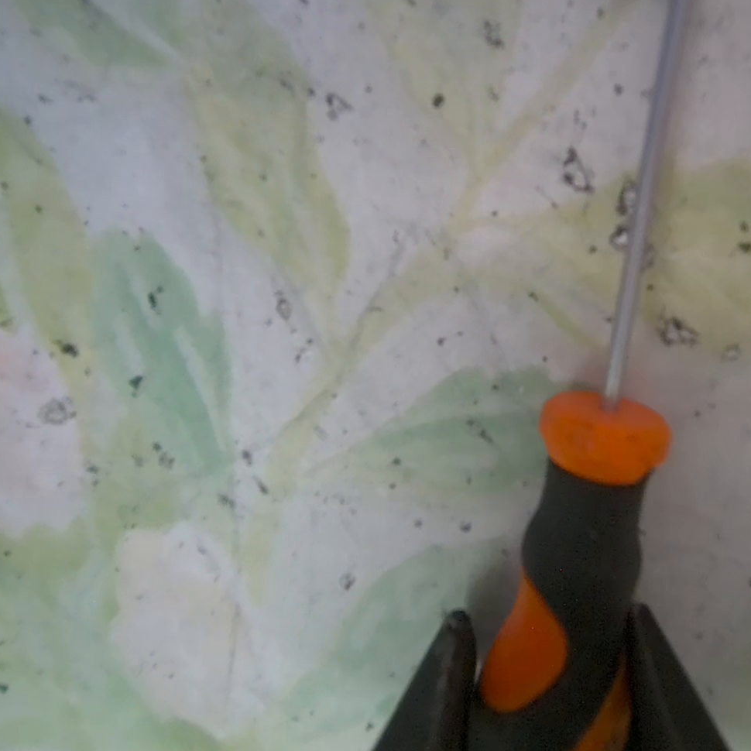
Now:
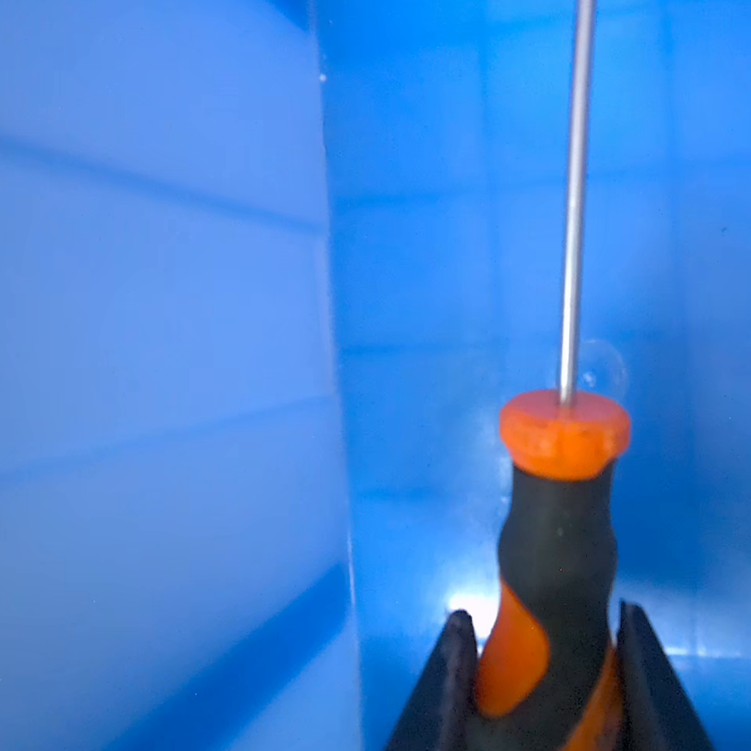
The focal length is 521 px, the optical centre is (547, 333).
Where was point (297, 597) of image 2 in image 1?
out of view
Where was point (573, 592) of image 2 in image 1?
moved
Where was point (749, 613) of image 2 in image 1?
out of view
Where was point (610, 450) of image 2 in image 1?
moved
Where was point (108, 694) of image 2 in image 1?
out of view
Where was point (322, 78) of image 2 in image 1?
out of view
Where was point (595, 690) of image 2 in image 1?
on the gripper
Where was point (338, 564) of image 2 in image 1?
out of view
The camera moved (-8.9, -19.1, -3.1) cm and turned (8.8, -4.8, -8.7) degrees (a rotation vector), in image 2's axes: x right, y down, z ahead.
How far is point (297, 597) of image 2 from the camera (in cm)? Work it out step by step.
Same point in image 1: out of view, so can't triangulate
Depth by eye ≈ 11.1 cm
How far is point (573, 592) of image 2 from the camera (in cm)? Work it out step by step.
Same point in image 1: it moved, so can't triangulate
Depth by eye ≈ 7.4 cm
